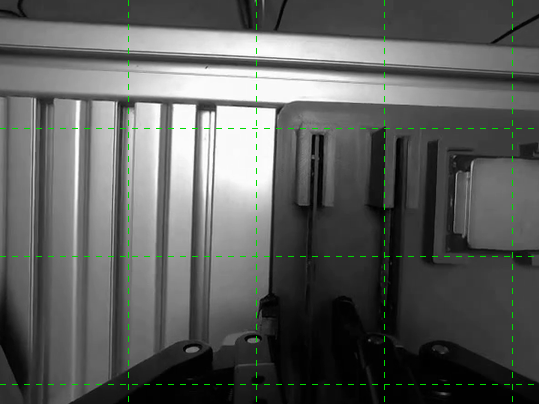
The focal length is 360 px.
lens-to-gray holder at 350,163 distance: 0.171 m.
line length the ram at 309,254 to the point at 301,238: 0.009 m.
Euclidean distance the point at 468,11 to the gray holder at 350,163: 1.153 m.
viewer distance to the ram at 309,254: 0.170 m.
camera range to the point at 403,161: 0.151 m.
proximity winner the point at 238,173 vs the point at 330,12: The point at 238,173.
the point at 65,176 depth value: 0.177 m.
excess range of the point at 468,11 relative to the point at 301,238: 0.858 m.
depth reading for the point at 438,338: 0.175 m.
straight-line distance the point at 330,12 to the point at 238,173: 1.019 m.
